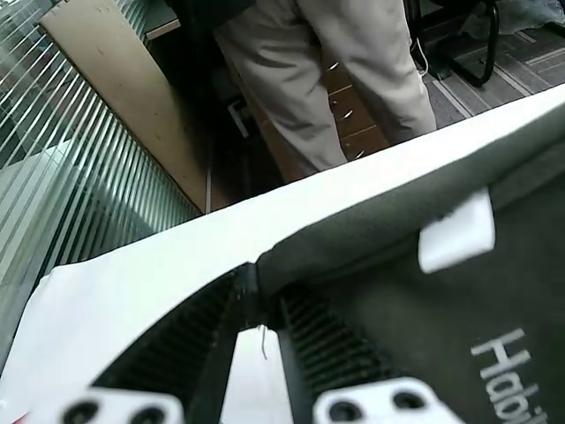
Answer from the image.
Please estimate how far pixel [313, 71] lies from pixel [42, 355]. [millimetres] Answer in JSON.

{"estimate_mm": 898}

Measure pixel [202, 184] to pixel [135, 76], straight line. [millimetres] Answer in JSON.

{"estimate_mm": 469}

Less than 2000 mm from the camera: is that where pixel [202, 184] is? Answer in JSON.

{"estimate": true}

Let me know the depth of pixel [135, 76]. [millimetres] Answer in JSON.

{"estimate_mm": 1427}

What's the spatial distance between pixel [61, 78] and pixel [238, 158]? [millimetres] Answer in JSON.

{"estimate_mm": 1121}

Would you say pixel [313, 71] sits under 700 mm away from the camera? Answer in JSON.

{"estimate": false}

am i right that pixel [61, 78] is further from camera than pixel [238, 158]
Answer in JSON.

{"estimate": false}

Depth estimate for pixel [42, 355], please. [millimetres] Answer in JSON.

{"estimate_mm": 564}

